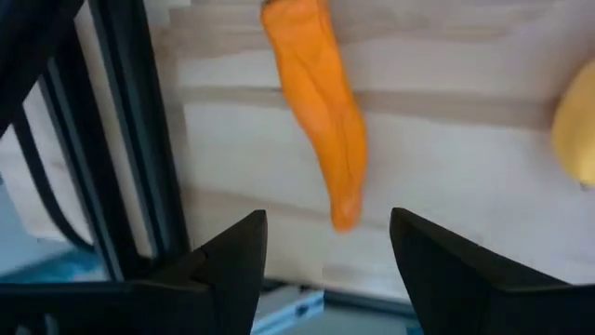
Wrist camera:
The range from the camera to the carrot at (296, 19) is 5.3 inches.
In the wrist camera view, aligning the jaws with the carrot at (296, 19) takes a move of 0.5 inches left and 2.9 inches up.
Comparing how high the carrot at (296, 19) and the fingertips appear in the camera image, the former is higher.
